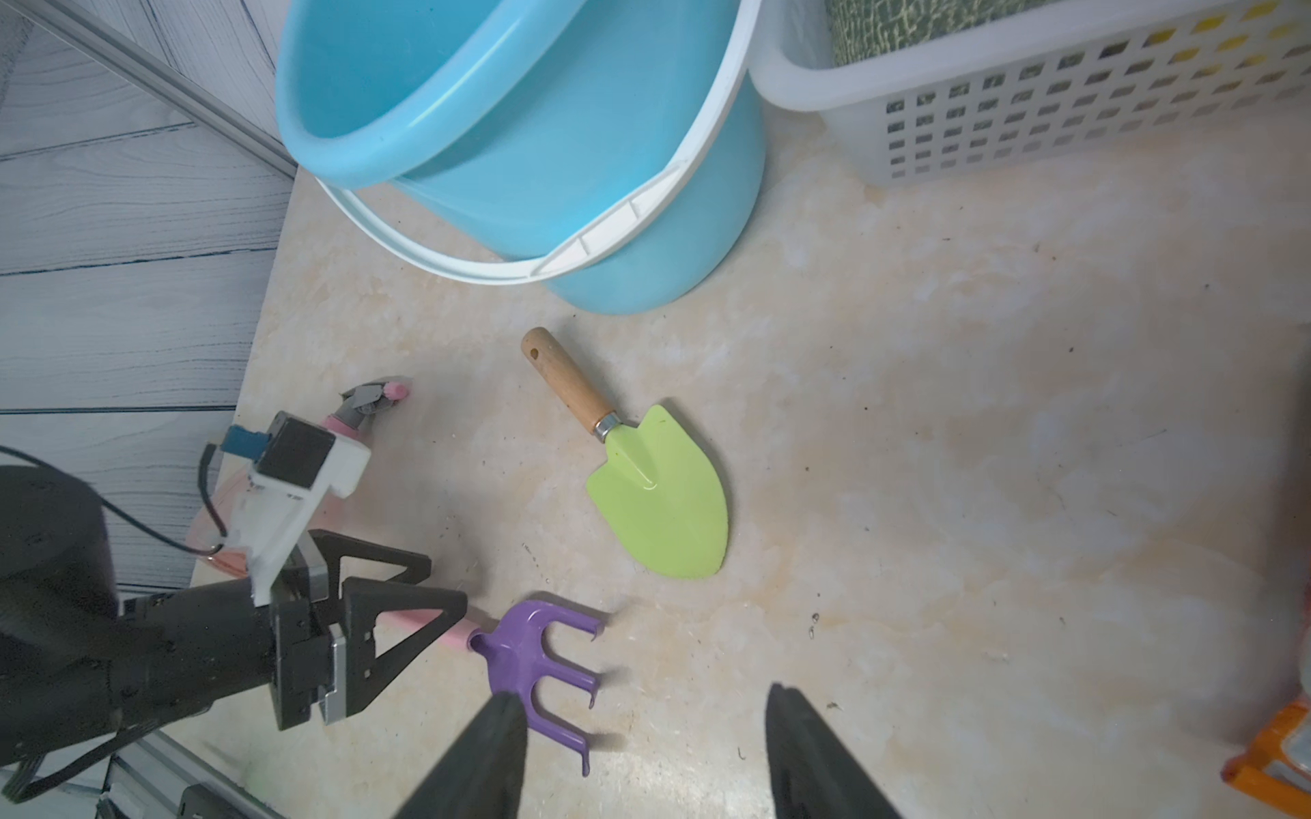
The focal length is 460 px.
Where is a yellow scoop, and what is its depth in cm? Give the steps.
Location: (657, 493)
Endpoints: (552, 336), (713, 573)
Span in the image = sqrt((713 - 552)^2 + (573 - 336)^2) = 287 px
True span ≈ 17.1 cm
Depth = focal length * true span / span in the image = 460 * 17.1 / 287 = 27.4 cm
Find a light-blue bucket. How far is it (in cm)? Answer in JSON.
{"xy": [562, 123], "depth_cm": 16.1}
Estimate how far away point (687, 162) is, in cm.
18.5
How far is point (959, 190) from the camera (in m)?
0.230
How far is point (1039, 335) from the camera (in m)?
0.202
